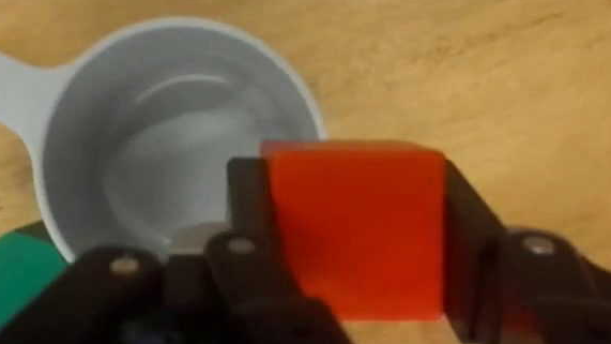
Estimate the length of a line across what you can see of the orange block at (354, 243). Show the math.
Real size ≈ 3.3 cm
Opposite edges: (354, 141), (354, 318)
Size in the image = 318 - 141 = 177 px
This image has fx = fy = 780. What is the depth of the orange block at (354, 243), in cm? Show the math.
Depth = focal length * real size / size in the image = 780 * 3.3 / 177 = 14.5 cm
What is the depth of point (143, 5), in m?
0.289
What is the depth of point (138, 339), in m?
0.116
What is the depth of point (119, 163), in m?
0.284
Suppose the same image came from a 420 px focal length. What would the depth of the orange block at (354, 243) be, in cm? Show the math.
Depth = focal length * real size / size in the image = 420 * 3.3 / 177 = 7.8 cm
